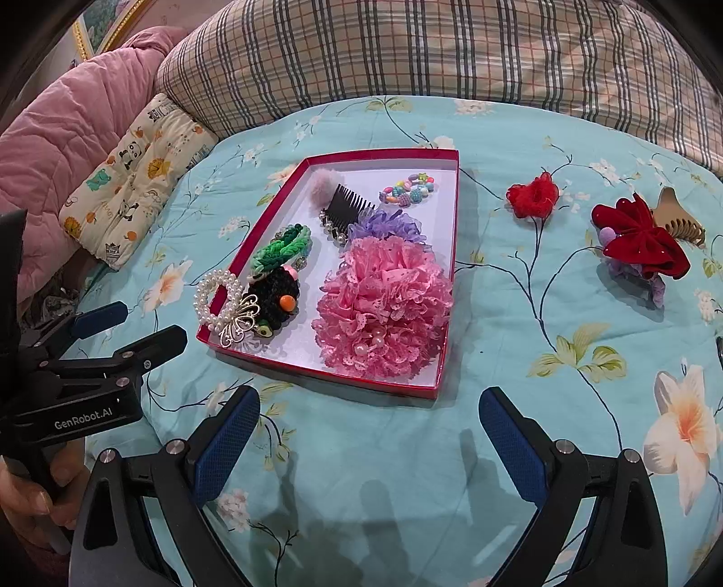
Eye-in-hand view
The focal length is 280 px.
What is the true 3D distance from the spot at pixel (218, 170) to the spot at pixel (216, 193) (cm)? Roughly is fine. Around 8 centimeters.
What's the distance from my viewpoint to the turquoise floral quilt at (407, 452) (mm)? It's roughly 149 millimeters from the lens.
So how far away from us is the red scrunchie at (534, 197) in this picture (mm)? Depth: 217 millimeters.
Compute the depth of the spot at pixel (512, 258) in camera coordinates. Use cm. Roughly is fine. It's about 21 centimeters away.
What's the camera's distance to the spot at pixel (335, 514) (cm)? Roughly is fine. Roughly 13 centimeters.
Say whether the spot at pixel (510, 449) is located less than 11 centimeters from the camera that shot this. yep
